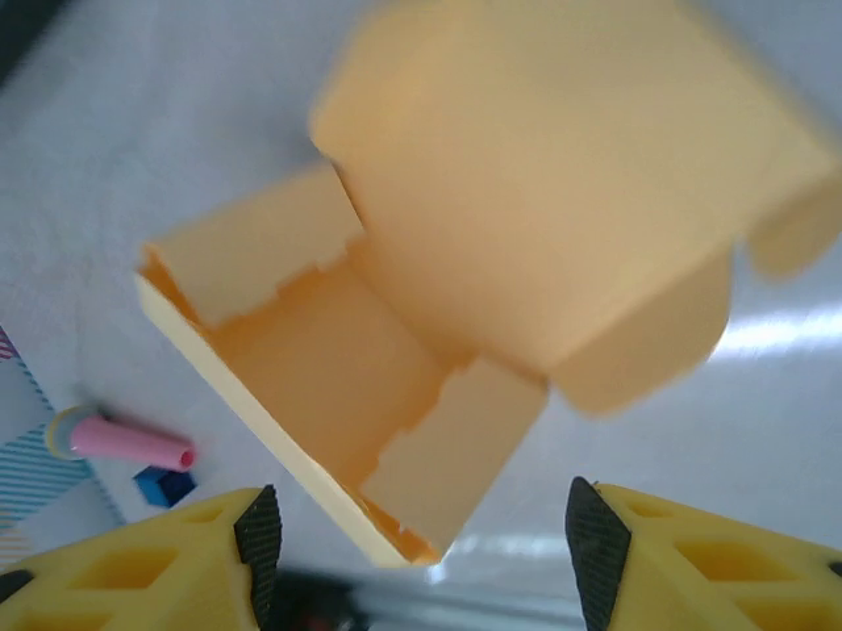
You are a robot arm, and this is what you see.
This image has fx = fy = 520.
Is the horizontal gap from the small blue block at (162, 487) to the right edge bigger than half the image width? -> yes
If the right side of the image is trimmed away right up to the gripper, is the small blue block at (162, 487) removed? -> no
